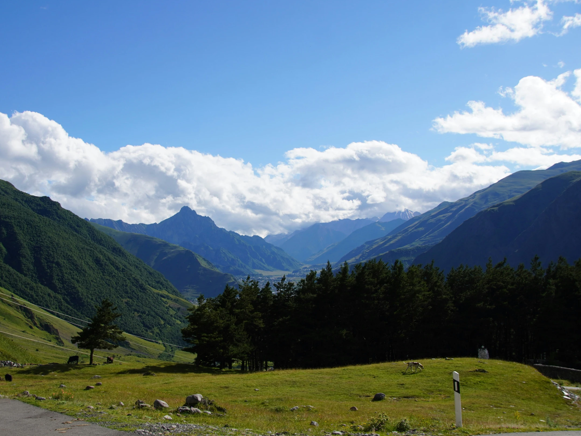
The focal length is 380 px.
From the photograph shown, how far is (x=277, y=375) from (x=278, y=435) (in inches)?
1117

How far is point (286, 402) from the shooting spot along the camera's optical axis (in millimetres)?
28474

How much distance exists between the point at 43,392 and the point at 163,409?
11367mm

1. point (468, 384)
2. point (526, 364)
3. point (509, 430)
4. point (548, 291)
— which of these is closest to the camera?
point (509, 430)

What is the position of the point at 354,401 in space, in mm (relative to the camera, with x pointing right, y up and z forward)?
(5199, -14927, 30718)

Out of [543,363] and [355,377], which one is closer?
[355,377]

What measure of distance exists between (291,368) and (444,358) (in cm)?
2989

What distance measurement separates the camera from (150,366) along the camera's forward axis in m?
60.8

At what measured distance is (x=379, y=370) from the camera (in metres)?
43.5

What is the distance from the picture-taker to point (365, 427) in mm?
18099

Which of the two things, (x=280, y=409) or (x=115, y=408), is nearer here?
(x=115, y=408)

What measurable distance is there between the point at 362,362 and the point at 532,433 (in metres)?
57.9

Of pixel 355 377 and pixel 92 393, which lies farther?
pixel 355 377

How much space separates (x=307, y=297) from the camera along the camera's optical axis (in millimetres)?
73966

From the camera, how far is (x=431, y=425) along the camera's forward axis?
18229 mm

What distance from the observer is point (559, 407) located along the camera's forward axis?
3042 centimetres

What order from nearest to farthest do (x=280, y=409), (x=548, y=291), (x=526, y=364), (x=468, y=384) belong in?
(x=280, y=409), (x=468, y=384), (x=526, y=364), (x=548, y=291)

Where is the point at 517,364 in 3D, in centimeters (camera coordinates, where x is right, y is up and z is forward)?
(2698, -1757, 4504)

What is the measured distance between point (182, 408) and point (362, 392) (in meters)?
19.2

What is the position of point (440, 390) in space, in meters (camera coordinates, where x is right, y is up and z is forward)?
(13.49, -15.58, 34.01)

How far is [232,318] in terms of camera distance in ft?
234

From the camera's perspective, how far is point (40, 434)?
14.2m

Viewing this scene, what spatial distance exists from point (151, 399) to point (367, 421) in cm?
1396
